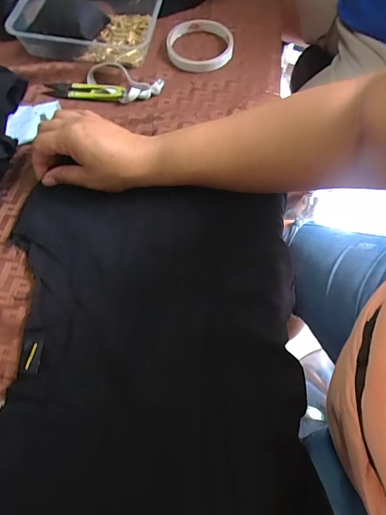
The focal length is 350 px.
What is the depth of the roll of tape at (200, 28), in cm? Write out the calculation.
Endpoints: (166, 45), (234, 45)
Real span ≈ 8.8 cm
Span in the image = 234 - 166 = 68 px
Distance from the camera = focal length · real span / span in the image = 350 · 8.8 / 68 = 45.3 cm
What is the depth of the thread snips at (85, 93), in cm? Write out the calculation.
Endpoints: (46, 89), (125, 94)
Real span ≈ 9.4 cm
Span in the image = √((125 - 46)² + (94 - 89)²) = 79 px
Distance from the camera = focal length · real span / span in the image = 350 · 9.4 / 79 = 41.6 cm
